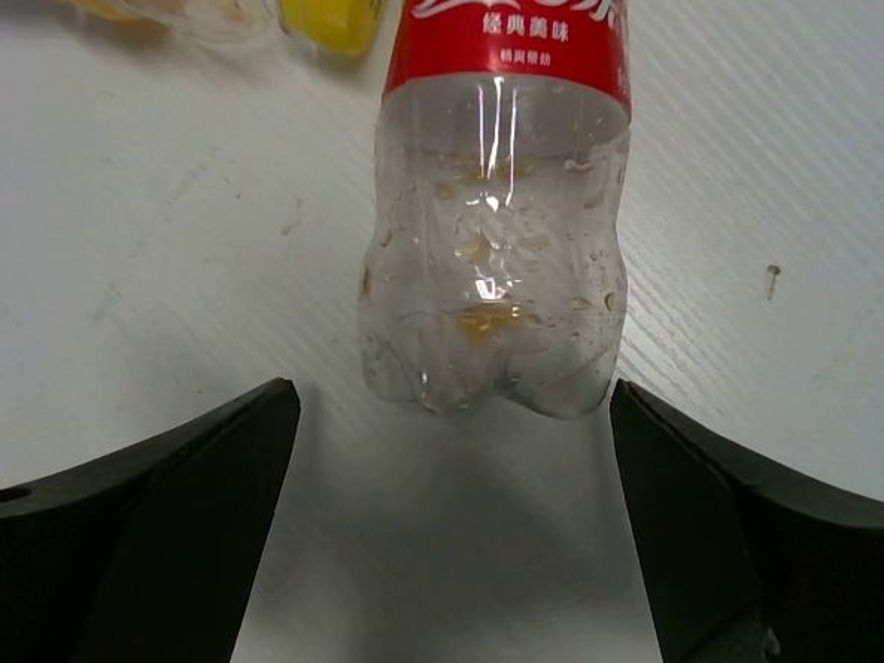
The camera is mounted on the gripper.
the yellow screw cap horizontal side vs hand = left
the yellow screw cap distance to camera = 5.6 inches
